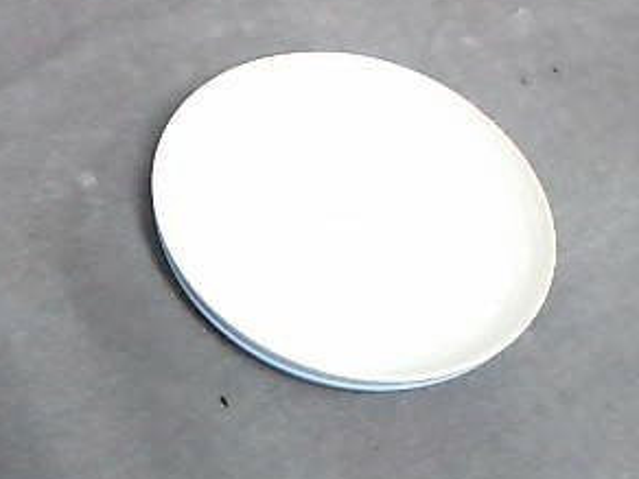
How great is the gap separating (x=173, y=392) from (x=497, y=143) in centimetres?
23.0

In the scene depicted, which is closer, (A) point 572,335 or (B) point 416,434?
(B) point 416,434

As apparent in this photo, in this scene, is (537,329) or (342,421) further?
(537,329)

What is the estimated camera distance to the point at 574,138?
575 mm

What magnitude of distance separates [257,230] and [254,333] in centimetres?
6.0

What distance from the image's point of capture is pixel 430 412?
0.466 metres

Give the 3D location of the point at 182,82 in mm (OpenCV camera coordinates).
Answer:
(-74, -85, 542)

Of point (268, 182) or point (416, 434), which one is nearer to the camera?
point (416, 434)

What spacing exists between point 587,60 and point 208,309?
0.972 ft

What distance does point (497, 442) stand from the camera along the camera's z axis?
465mm

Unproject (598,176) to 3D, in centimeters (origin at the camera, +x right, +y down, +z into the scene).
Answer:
(15.7, -3.6, 56.4)

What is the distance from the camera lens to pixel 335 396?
0.460 meters

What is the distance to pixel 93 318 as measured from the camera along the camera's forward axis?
45.6cm

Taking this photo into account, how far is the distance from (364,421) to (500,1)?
300mm

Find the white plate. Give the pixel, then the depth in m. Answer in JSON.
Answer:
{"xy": [353, 215], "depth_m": 0.511}

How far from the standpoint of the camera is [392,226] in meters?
0.512

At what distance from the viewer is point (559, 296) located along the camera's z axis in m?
0.517

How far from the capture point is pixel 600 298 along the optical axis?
1.710ft
